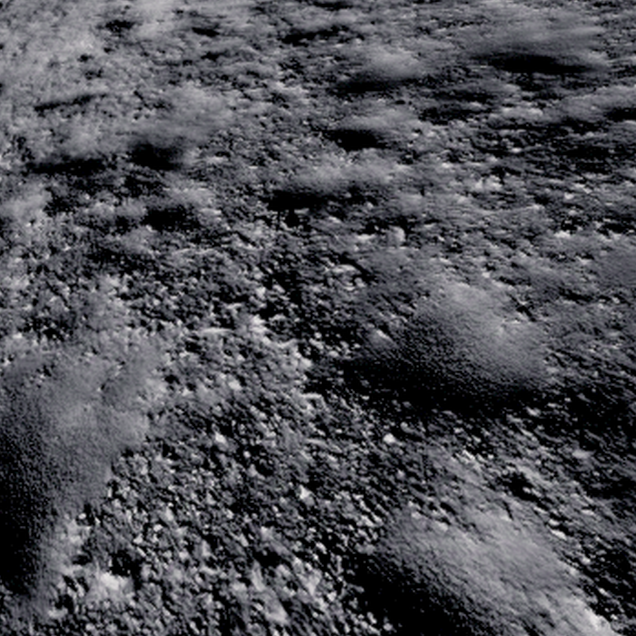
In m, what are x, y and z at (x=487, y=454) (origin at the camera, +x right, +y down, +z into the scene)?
(0.79, 0.62, 3.05)

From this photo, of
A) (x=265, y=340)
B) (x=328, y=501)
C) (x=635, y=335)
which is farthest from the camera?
(x=265, y=340)

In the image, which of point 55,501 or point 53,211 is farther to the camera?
point 53,211

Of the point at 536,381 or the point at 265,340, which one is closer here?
the point at 536,381

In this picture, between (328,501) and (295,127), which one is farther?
(295,127)

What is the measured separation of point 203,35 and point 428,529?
8539 millimetres

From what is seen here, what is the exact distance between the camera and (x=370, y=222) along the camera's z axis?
4.53m

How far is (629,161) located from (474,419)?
8.02 feet

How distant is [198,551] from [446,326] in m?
1.83

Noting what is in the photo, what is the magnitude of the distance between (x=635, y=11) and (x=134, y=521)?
21.7 ft

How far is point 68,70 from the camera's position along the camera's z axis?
943 centimetres

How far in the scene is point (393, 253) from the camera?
166 inches

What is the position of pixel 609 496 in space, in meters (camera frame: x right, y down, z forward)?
(1.22, 0.72, 2.80)

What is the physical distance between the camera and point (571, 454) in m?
2.96

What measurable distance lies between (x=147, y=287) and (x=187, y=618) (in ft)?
8.22

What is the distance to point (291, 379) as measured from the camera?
3.64 meters

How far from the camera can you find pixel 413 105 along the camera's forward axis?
571 cm

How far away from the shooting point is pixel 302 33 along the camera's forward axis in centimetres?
787

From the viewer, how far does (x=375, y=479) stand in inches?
122

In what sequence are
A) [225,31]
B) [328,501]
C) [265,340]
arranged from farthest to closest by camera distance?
[225,31], [265,340], [328,501]

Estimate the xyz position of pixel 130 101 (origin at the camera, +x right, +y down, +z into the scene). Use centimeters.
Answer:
(-269, -310, 776)

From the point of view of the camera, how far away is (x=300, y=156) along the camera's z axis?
18.1ft

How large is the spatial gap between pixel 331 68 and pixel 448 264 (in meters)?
4.00
